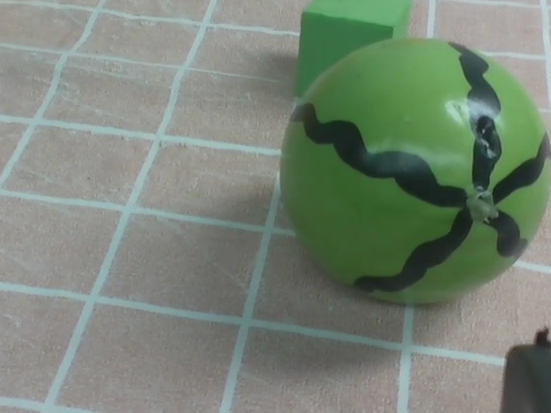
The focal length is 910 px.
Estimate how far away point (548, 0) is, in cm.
40.1
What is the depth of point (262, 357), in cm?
26.5
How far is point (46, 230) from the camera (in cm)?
30.5
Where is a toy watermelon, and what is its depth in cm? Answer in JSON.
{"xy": [416, 152], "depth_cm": 22.8}
